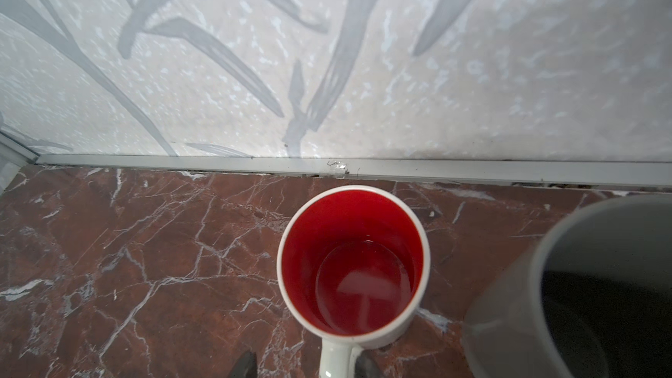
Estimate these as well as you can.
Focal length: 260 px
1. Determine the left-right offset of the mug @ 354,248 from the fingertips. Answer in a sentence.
For the fingers to line up with the mug @ 354,248, the hand should shift 5 cm to the right.
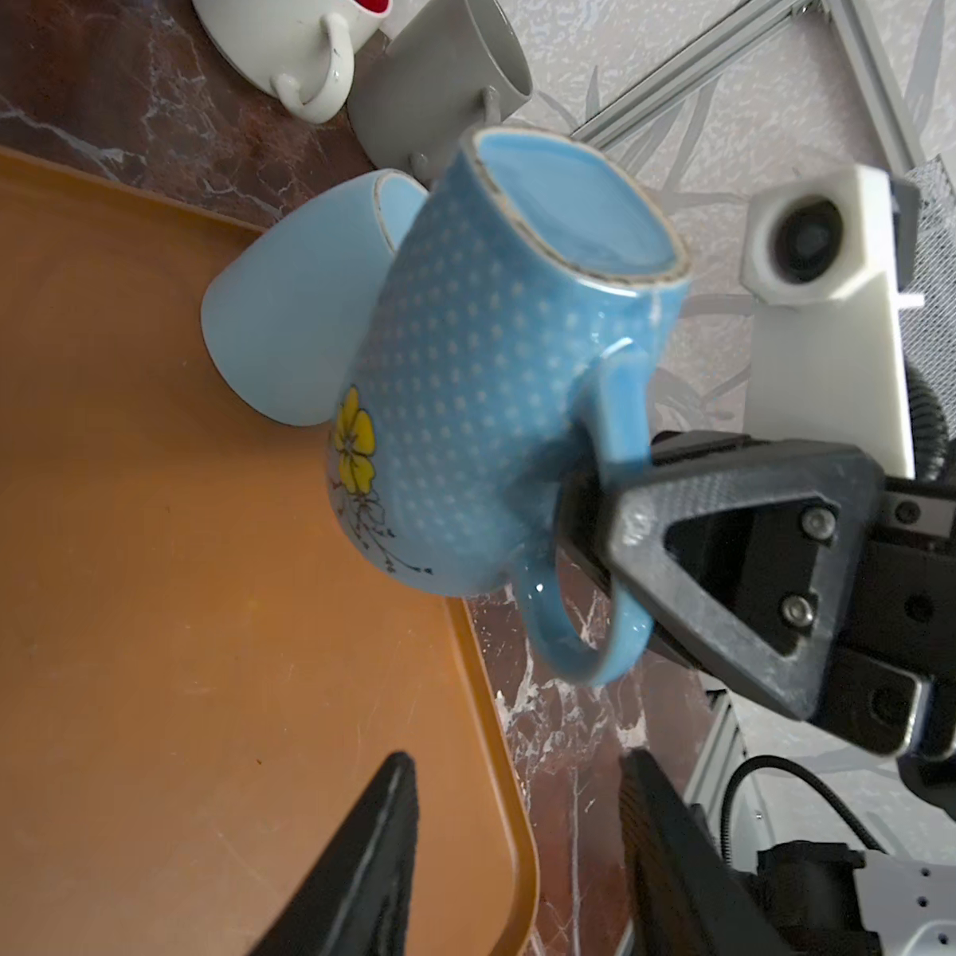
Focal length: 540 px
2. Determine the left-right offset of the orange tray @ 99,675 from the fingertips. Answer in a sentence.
For the fingers to line up with the orange tray @ 99,675, the hand should shift 14 cm to the left.
